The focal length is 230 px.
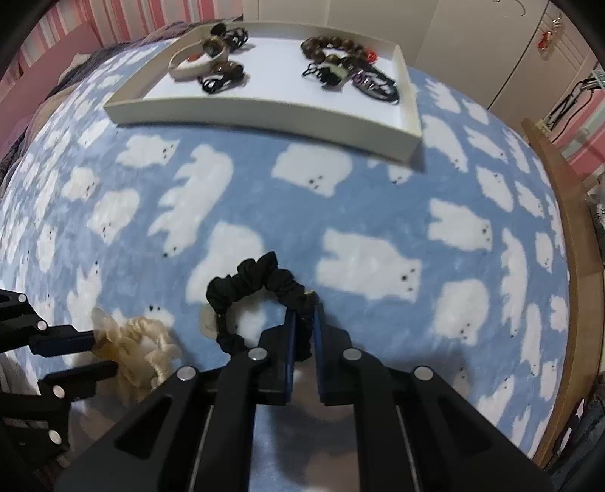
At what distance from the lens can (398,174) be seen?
7.04 inches

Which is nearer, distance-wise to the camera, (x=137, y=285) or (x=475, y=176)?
(x=137, y=285)

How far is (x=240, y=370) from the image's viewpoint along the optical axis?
0.069 metres

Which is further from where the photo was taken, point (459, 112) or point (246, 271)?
point (459, 112)

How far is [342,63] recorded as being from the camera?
0.715 ft

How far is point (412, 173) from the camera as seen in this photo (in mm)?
180

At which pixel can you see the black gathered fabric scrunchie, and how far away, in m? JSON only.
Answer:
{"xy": [257, 280], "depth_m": 0.129}

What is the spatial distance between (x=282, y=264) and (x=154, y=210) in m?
0.109

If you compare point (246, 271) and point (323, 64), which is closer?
point (246, 271)

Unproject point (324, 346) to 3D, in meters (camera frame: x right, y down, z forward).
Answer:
(0.009, 0.038, 0.086)

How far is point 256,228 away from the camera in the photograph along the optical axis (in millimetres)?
154

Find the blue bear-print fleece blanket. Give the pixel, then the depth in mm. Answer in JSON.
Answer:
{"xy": [264, 197], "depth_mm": 162}

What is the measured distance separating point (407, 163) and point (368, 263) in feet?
0.342

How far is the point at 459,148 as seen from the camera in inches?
7.74

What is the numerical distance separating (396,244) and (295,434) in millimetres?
146

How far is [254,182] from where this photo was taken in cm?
16.6

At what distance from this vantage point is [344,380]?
0.070 m

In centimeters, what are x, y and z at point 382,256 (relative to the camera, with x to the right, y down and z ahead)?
(5.5, 0.4, 15.5)

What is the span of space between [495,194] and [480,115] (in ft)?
0.542
